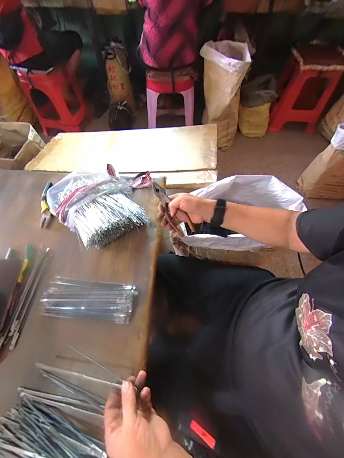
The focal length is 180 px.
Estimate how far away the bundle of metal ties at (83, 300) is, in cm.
40.1
